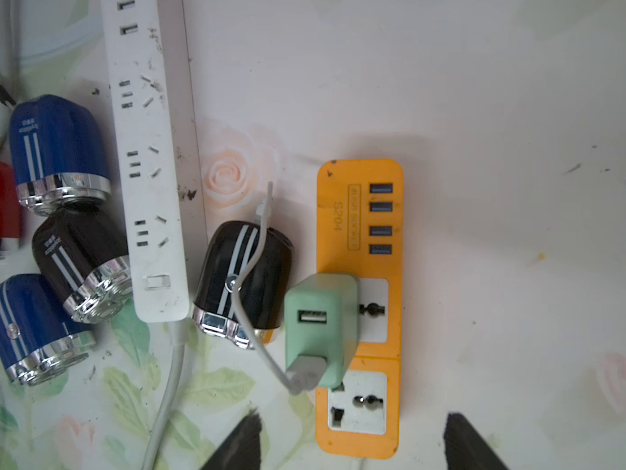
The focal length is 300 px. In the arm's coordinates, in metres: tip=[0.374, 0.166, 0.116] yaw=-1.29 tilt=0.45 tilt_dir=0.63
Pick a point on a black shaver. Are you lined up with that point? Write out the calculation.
Black shaver: at (267, 283)
Where the gripper would land: (376, 344)
Offset right in the picture ≈ -0.067 m
Offset up in the picture ≈ 0.030 m
Picture right, in the arm's axes = (cos(yaw), sin(yaw)) = (cos(-1.29), sin(-1.29)) = (0.277, -0.961)
Picture up, in the arm's axes = (-sin(yaw), cos(yaw)) = (0.961, 0.277)
Move = offset right * picture right + offset up * picture up = -0.067 * (0.277, -0.961) + 0.030 * (0.961, 0.277) = (0.010, 0.073) m
Goal = tip + move = (0.374, 0.166) + (0.010, 0.073) = (0.384, 0.239) m
Length of the move = sqrt(0.010^2 + 0.073^2) = 0.074 m
Lined up (within 0.02 m)? 0.074 >= 0.02, so no
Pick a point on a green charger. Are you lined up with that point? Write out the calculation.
Green charger: at (322, 328)
Where the gripper would land: (376, 344)
Offset right in the picture ≈ -0.019 m
Offset up in the picture ≈ 0.020 m
Picture right, in the arm's axes = (cos(yaw), sin(yaw)) = (cos(-1.29), sin(-1.29)) = (0.277, -0.961)
Picture up, in the arm's axes = (-sin(yaw), cos(yaw)) = (0.961, 0.277)
Move = offset right * picture right + offset up * picture up = -0.019 * (0.277, -0.961) + 0.020 * (0.961, 0.277) = (0.014, 0.024) m
Goal = tip + move = (0.374, 0.166) + (0.014, 0.024) = (0.388, 0.190) m
Length of the move = sqrt(0.014^2 + 0.024^2) = 0.028 m
Lined up (within 0.02 m)? 0.028 >= 0.02, so no
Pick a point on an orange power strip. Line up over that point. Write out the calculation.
Orange power strip: at (359, 206)
Where the gripper would land: (376, 344)
Offset right in the picture ≈ -0.010 m
Offset up in the picture ≈ 0.073 m
Picture right, in the arm's axes = (cos(yaw), sin(yaw)) = (cos(-1.29), sin(-1.29)) = (0.277, -0.961)
Picture up, in the arm's axes = (-sin(yaw), cos(yaw)) = (0.961, 0.277)
Move = offset right * picture right + offset up * picture up = -0.010 * (0.277, -0.961) + 0.073 * (0.961, 0.277) = (0.067, 0.030) m
Goal = tip + move = (0.374, 0.166) + (0.067, 0.030) = (0.441, 0.196) m
Length of the move = sqrt(0.067^2 + 0.030^2) = 0.073 m
Lined up to begin with (within 0.02 m)? 0.073 >= 0.02, so no
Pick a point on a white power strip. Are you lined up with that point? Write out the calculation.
White power strip: at (149, 160)
Where the gripper would land: (376, 344)
Offset right in the picture ≈ -0.149 m
Offset up in the picture ≈ 0.101 m
Picture right, in the arm's axes = (cos(yaw), sin(yaw)) = (cos(-1.29), sin(-1.29)) = (0.277, -0.961)
Picture up, in the arm's axes = (-sin(yaw), cos(yaw)) = (0.961, 0.277)
Move = offset right * picture right + offset up * picture up = -0.149 * (0.277, -0.961) + 0.101 * (0.961, 0.277) = (0.056, 0.171) m
Goal = tip + move = (0.374, 0.166) + (0.056, 0.171) = (0.430, 0.337) m
Length of the move = sqrt(0.056^2 + 0.171^2) = 0.180 m
Lined up (within 0.02 m)? 0.180 >= 0.02, so no
